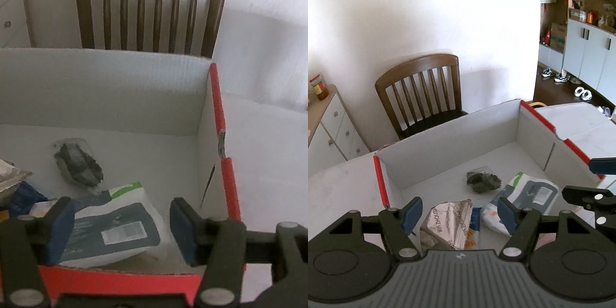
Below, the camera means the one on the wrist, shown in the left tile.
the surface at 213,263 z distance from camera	3 inches
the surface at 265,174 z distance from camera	14 inches
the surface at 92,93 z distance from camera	13 inches
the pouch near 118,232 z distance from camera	10 inches
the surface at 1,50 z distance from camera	12 inches
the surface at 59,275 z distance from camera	7 inches
